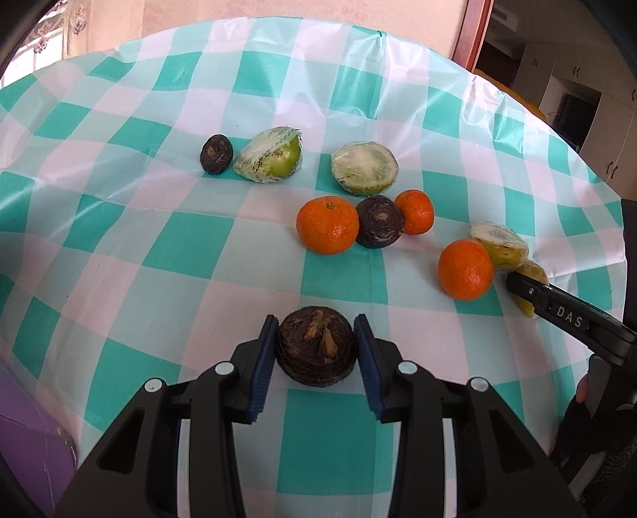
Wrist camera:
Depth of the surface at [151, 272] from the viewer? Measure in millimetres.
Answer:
138
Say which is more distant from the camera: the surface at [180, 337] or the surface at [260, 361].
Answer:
surface at [180, 337]
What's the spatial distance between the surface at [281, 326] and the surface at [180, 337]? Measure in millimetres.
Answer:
62
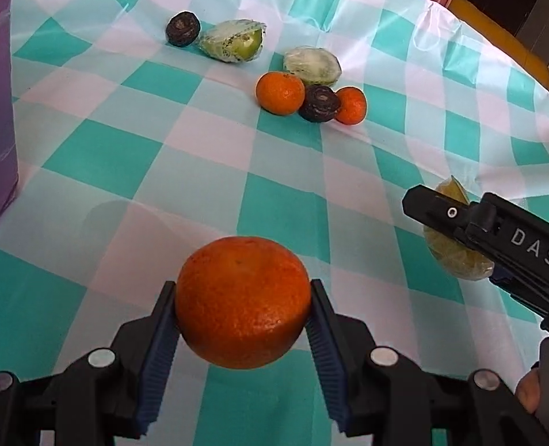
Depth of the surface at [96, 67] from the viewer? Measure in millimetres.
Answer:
249
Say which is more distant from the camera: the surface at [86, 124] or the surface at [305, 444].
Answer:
surface at [86, 124]
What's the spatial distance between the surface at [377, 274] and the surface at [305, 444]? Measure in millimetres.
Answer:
115
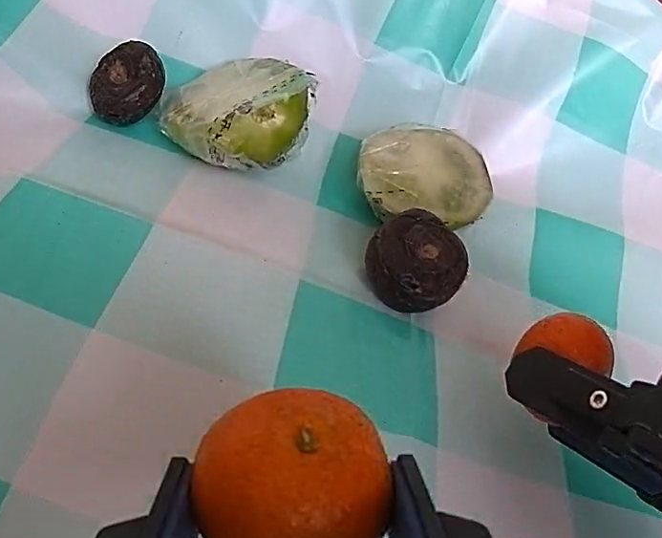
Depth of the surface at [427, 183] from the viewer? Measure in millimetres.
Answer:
259
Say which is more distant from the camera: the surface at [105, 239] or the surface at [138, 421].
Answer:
surface at [105, 239]
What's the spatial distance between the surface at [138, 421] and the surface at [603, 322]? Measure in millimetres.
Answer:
240
